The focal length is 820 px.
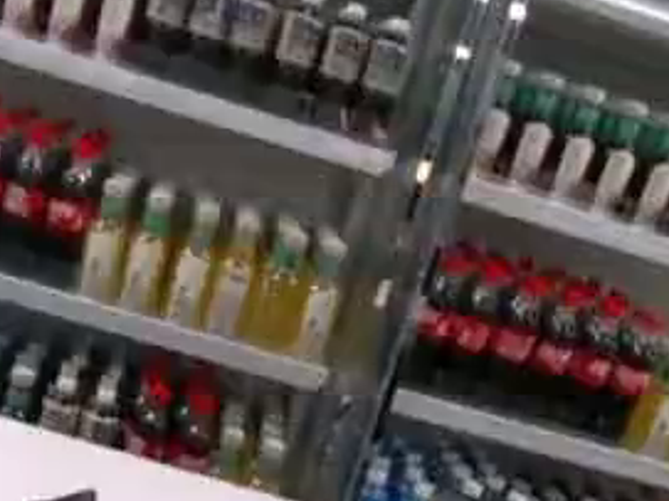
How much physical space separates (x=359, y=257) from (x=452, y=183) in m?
0.19

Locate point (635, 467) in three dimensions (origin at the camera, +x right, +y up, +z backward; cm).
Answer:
(49.4, -36.4, -141.8)

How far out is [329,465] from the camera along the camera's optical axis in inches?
49.48

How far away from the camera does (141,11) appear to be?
1275 mm

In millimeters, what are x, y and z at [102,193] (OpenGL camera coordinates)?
(-368, 90, -1256)

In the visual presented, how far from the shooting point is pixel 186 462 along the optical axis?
1.29 m

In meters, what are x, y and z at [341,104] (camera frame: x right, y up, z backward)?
(0.006, 0.233, -1.344)

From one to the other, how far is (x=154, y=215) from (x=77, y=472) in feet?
2.54

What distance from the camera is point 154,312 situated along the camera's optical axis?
1279 millimetres

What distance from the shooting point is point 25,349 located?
1359 millimetres

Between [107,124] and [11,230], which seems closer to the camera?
[11,230]

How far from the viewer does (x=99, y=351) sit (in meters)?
1.47

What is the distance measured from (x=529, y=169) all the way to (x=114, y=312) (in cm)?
70.6

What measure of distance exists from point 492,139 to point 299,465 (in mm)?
608

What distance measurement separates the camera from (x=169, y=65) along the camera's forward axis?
1.29 meters

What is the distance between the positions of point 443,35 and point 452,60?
6.3cm

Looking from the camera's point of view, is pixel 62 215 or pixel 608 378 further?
pixel 608 378

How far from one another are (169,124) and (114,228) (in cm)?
33.3

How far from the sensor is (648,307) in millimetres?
1737

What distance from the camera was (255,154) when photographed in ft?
5.08
